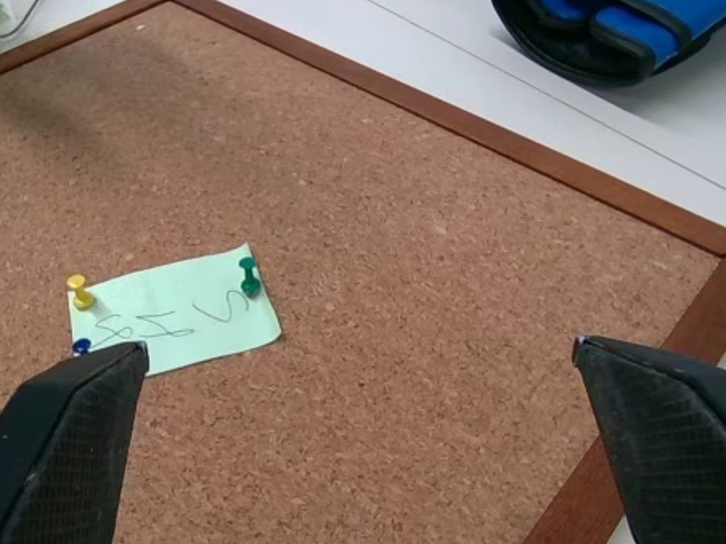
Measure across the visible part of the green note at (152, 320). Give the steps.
True size ≈ 6.9 cm
Opposite edges: (87, 338), (266, 291)
Size in pixels = √((266 - 87)² + (338 - 291)²) = 185 px
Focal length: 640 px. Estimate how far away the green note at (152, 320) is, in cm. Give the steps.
Depth = focal length × true size / size in pixels = 640 × 6.9 / 185 = 23.9 cm
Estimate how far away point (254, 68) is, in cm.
35.8
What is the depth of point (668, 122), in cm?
34.1
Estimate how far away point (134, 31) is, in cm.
39.1
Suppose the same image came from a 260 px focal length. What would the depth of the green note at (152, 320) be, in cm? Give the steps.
Depth = focal length × true size / size in pixels = 260 × 6.9 / 185 = 9.7 cm
